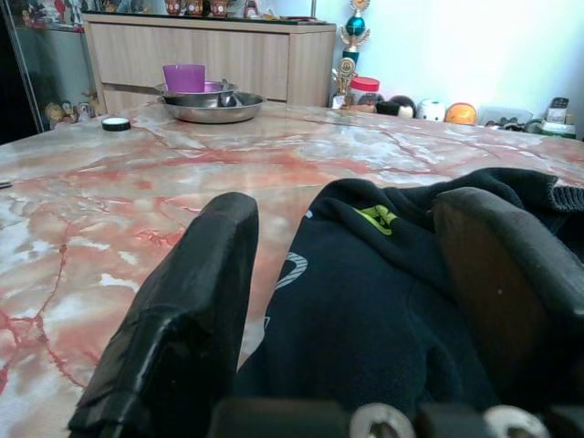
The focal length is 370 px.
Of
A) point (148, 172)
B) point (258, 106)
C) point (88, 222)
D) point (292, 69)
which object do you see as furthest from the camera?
point (292, 69)

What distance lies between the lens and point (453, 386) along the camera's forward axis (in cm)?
14.0

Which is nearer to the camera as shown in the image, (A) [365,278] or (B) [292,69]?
(A) [365,278]

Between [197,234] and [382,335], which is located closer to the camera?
[197,234]

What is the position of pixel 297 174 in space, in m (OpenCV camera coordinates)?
(0.007, -0.048, 0.465)

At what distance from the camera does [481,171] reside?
0.190 m

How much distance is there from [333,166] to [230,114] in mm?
258

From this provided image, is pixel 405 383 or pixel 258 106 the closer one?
pixel 405 383

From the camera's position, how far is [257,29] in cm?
88.6

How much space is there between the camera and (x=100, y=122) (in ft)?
2.117

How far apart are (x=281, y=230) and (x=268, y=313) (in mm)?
133

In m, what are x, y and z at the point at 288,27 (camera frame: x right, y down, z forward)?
(-0.008, -0.430, 0.867)

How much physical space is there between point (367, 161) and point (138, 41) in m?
0.775

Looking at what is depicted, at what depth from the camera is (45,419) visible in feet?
0.567

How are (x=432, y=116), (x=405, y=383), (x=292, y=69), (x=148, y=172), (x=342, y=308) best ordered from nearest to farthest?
(x=405, y=383) < (x=342, y=308) < (x=148, y=172) < (x=292, y=69) < (x=432, y=116)

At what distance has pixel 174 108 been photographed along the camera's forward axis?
663mm

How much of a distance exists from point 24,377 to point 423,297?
208 millimetres

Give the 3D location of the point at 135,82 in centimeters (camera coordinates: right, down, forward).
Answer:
(-43.5, -36.2, 103.5)

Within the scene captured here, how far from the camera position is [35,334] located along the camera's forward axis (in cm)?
21.7

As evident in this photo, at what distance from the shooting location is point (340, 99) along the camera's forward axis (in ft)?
3.953

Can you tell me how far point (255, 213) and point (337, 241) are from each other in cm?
15.7

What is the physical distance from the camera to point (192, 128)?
64.1 centimetres
